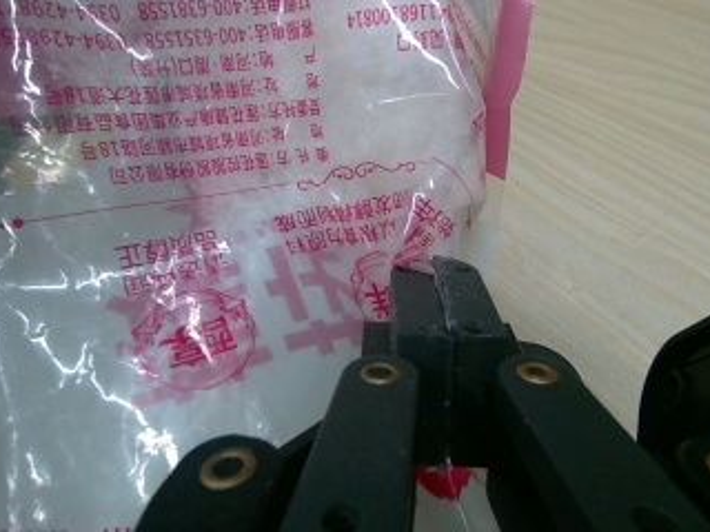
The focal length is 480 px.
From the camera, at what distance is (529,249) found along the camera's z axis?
246 millimetres

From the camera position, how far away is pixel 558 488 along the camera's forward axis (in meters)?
0.051

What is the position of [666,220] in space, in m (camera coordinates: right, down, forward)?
(0.155, -0.023, 0.229)

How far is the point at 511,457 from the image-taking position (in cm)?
6.9

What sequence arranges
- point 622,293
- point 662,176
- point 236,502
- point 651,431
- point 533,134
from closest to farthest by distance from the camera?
point 236,502, point 651,431, point 622,293, point 662,176, point 533,134

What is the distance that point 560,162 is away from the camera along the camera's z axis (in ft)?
0.866

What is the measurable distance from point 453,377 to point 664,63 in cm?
29.1

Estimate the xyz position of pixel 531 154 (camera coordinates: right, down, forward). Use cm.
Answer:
(10.2, -6.5, 27.2)

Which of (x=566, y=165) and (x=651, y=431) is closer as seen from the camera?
(x=651, y=431)

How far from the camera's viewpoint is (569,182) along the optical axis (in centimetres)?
25.6

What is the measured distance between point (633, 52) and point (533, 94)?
65 mm

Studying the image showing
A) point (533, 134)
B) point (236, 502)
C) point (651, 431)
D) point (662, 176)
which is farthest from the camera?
point (533, 134)

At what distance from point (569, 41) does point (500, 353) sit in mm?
300

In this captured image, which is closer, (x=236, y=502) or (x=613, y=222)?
(x=236, y=502)

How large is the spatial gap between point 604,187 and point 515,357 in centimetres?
21.1

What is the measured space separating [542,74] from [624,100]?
53 mm

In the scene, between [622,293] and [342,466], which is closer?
[342,466]

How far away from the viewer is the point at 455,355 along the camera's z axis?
0.080 metres

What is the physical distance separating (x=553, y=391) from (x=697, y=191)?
22.6 centimetres

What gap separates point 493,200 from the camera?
0.266 metres

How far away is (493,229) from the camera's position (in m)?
0.258

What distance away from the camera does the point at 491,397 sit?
0.078 metres

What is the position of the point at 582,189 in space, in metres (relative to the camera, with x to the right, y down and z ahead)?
(0.123, -0.041, 0.252)
